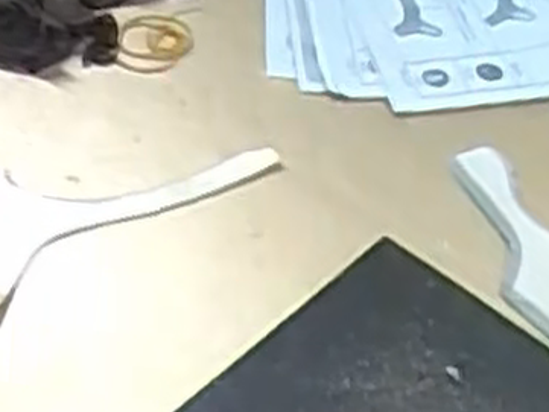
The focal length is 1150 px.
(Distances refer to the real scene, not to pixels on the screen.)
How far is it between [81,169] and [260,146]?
9.9cm

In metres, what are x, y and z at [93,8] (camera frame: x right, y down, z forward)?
(-0.111, -0.121, 0.700)

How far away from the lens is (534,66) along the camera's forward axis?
2.266ft

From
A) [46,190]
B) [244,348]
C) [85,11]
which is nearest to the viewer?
[244,348]

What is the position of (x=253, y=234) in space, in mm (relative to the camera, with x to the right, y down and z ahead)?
(-11, 15, 598)

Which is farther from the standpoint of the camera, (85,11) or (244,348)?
(85,11)

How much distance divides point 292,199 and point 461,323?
0.117 m

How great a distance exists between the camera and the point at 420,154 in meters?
0.651

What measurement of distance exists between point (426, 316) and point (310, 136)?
141 mm

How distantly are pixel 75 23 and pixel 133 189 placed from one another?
0.454 feet

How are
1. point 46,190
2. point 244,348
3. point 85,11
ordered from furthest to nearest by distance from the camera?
point 85,11 > point 46,190 > point 244,348

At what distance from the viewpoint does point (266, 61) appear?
2.213 ft

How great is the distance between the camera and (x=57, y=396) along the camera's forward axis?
1.731 feet

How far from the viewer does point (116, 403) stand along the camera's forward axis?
1.710 feet

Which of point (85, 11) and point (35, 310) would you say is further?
point (85, 11)

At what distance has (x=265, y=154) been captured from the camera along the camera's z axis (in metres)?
0.629

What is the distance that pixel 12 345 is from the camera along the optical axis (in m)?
0.544

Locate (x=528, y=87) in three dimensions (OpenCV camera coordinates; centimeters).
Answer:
(14.8, -6.9, 68.4)

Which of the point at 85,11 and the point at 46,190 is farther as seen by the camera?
the point at 85,11

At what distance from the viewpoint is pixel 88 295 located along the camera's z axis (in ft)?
1.855

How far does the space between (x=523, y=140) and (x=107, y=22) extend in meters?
0.257

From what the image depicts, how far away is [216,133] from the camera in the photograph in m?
0.640

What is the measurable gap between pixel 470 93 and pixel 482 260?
0.129 metres
